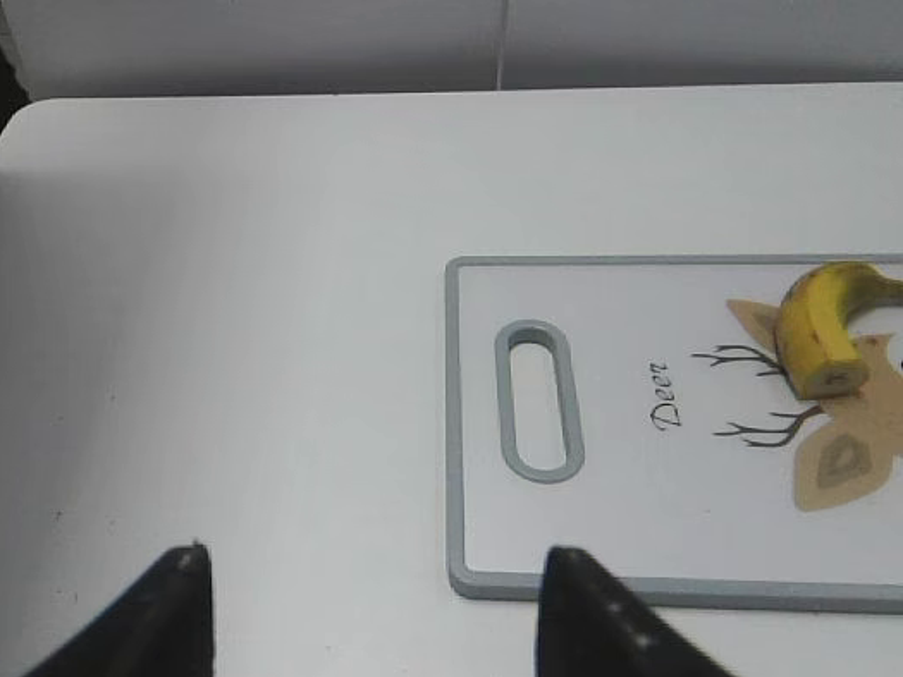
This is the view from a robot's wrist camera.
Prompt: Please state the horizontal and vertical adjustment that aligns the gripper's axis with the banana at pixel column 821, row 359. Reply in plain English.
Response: In the tool frame, pointing the fingers straight at the banana at pixel column 821, row 359 calls for a shift of 223 millimetres right and 62 millimetres down.

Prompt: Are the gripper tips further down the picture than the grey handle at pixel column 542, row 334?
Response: Yes.

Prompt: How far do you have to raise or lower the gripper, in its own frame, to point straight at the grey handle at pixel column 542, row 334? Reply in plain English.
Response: The up/down offset of the grey handle at pixel column 542, row 334 from the tool axis, in the end effector's frame, is 68 millimetres down.

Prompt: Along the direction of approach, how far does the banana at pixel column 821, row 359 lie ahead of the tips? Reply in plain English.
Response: The approach depth from the fingertips to the banana at pixel column 821, row 359 is about 294 millimetres.

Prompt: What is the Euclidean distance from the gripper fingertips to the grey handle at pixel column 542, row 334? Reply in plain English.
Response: Distance from the claw tips to the grey handle at pixel column 542, row 334 is estimated at 379 millimetres.

